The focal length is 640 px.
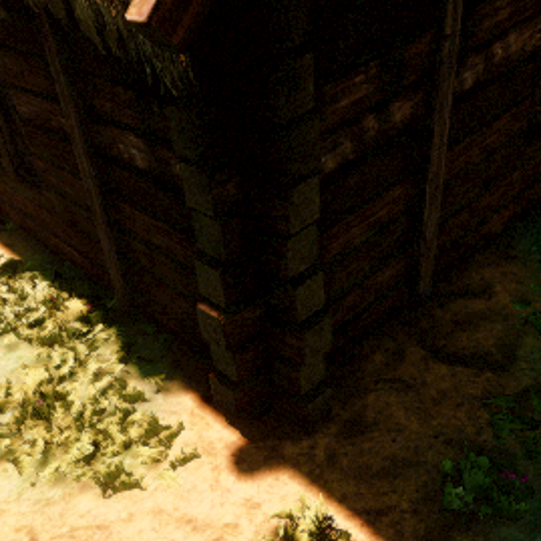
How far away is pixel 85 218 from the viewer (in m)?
6.41

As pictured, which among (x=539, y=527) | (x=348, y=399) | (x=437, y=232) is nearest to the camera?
(x=539, y=527)

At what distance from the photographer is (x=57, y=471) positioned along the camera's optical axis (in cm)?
490

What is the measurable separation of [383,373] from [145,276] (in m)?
2.32

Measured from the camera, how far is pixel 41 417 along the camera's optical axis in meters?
5.46

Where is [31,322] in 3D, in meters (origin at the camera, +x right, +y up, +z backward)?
(-2.55, -0.57, -6.52)

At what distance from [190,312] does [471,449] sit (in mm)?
2511

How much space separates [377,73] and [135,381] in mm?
3244

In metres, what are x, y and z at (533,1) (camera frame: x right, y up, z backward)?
(2.02, 2.09, -5.74)

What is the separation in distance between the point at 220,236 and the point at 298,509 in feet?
6.62

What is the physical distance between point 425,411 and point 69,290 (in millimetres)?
3935

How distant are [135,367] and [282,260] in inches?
91.3

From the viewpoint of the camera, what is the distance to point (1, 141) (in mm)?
6976

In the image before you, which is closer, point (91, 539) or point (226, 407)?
point (91, 539)

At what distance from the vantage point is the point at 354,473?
15.9 ft

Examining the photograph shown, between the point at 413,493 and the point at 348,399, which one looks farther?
the point at 348,399

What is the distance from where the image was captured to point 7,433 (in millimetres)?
5345

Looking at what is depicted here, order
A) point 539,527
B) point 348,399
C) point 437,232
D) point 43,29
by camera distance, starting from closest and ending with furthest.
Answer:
point 539,527 < point 43,29 < point 348,399 < point 437,232

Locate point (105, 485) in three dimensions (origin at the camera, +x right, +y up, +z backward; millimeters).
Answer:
(-1305, -1710, -4812)

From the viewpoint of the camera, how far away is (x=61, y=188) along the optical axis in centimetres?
649

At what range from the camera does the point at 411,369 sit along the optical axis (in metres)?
5.71

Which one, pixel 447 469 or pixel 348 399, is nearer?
pixel 447 469

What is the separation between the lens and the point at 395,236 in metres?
5.70
